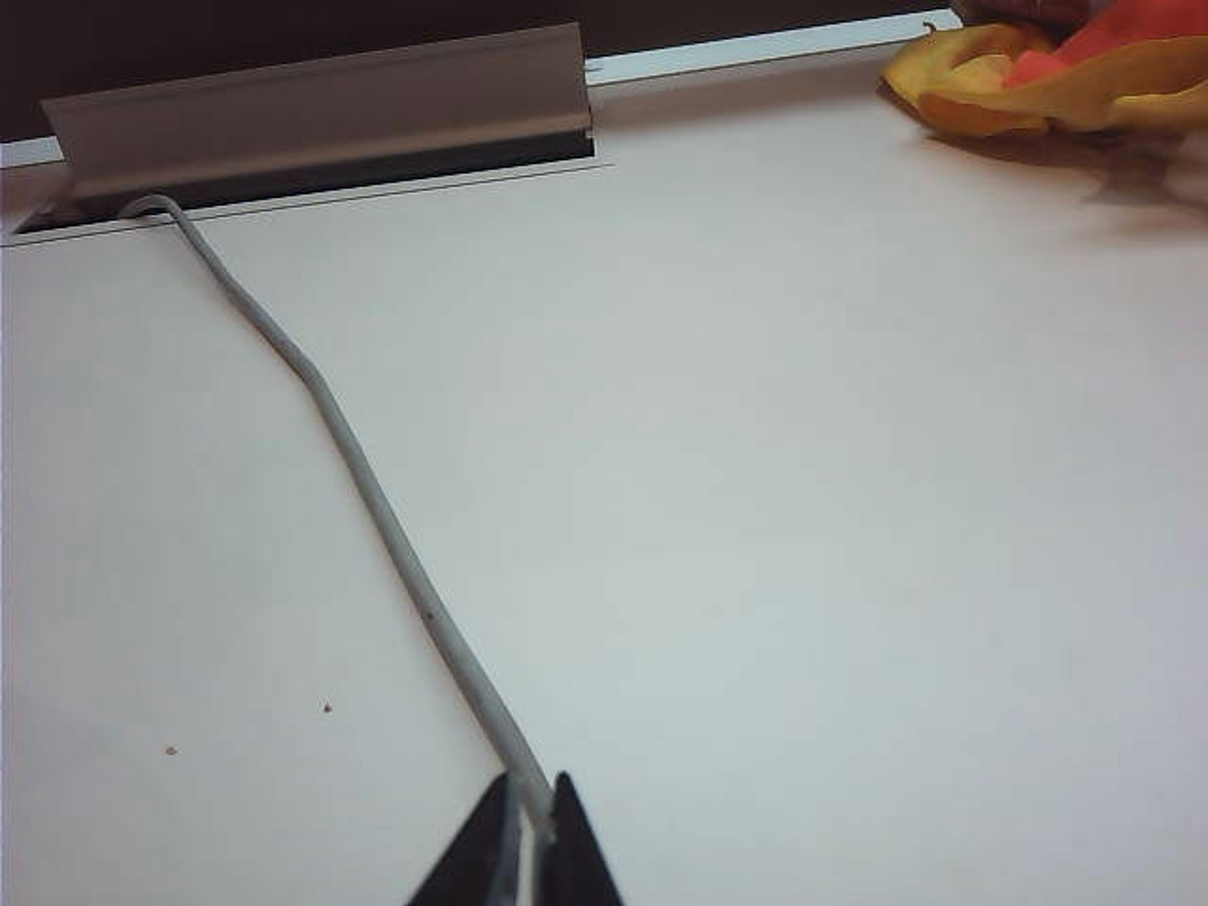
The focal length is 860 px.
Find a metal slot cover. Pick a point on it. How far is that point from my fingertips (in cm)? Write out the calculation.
Where the fingertips would meet: at (534, 784), depth: about 9.6 cm
Metal slot cover: at (319, 106), depth: about 60.0 cm
Ahead = object depth - fingertip depth = 60.0 - 9.6 = 50.4 cm
Right of the fingertips: about -19.6 cm
Down from the fingertips: about -27.6 cm
Total distance = sqrt(ahead^2 + right^2 + down^2) = sqrt(50.4^2 + (-19.6)^2 + (-27.6)^2) = 60.7 cm
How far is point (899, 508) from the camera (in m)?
0.269
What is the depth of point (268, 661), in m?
0.254
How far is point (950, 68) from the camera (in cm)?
49.3
